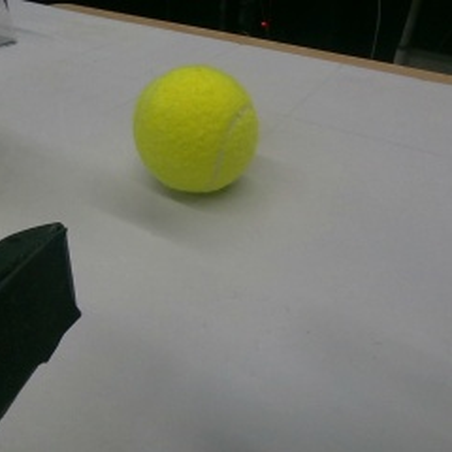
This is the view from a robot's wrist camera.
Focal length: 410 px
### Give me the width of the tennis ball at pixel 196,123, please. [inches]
2.4 in.

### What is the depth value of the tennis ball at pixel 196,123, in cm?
19.1 cm.

